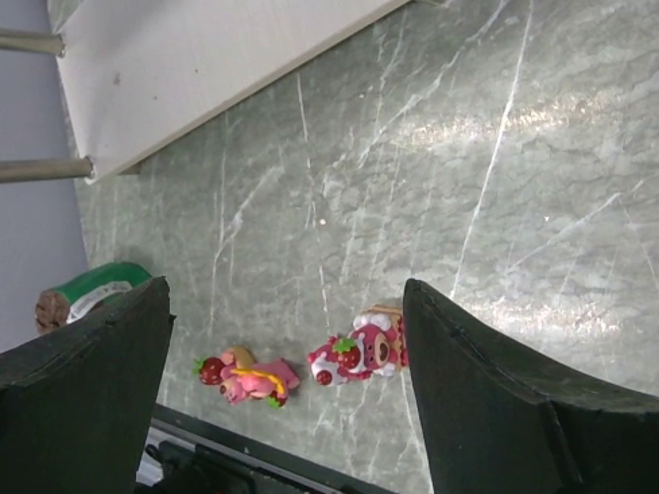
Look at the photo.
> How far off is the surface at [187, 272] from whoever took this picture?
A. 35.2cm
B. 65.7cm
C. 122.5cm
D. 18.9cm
B
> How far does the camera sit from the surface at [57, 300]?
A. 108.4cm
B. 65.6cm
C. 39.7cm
B
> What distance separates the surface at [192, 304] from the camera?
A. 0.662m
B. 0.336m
A
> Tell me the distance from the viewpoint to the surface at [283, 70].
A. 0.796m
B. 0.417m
B
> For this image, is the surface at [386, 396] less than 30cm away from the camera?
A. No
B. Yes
A
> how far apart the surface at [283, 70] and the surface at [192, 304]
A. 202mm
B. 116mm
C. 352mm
C
